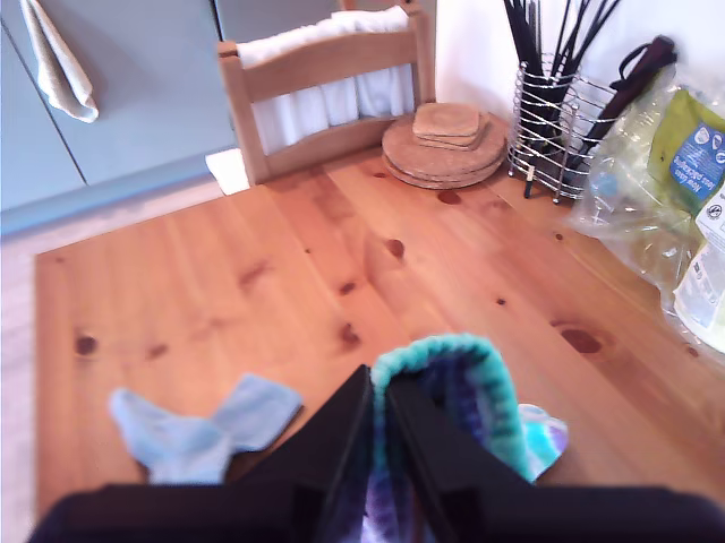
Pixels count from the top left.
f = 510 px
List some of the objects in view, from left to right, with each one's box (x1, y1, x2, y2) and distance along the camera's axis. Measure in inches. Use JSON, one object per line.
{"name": "white cloth", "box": [20, 0, 99, 123], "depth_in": 65.3}
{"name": "light blue cloth", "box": [110, 374, 301, 484], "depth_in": 16.5}
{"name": "wooden chair", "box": [219, 5, 435, 184], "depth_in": 29.6}
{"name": "white cloth", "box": [237, 6, 415, 155], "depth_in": 30.7}
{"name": "round cork placemat", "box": [382, 115, 505, 178], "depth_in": 30.5}
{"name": "round cork placemat", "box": [383, 153, 505, 190], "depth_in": 28.9}
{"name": "round cork placemat", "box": [412, 103, 479, 137], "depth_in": 30.9}
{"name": "square cork coaster", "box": [413, 121, 488, 152], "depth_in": 29.7}
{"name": "wire mesh basket", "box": [508, 62, 614, 204], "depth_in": 27.1}
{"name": "clear plastic bag", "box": [569, 67, 725, 362], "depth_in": 23.3}
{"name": "green plastic package", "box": [647, 89, 725, 216], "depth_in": 19.1}

